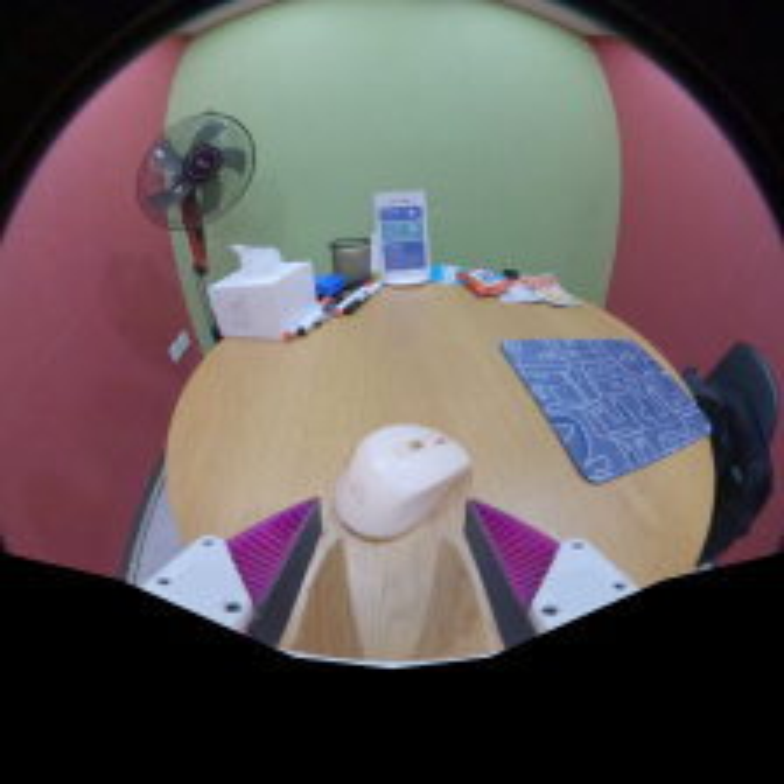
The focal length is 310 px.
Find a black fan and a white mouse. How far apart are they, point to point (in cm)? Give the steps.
Black fan: at (201, 166), depth ~ 57.4 cm
White mouse: at (397, 474), depth ~ 20.4 cm
Gap in the image plane ~ 93.5 cm
Depth gap = 57.4 - 20.4 = 37.0 cm
Straight-line distance = sqrt(gap in the image plane**2 + depth gap**2) = sqrt(93.5**2 + 37.0**2) = 100.6 cm
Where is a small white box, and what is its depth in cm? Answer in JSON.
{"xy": [243, 306], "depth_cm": 42.4}
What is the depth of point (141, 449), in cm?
98.9
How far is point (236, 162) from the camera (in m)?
0.703
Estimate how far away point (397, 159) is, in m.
1.025
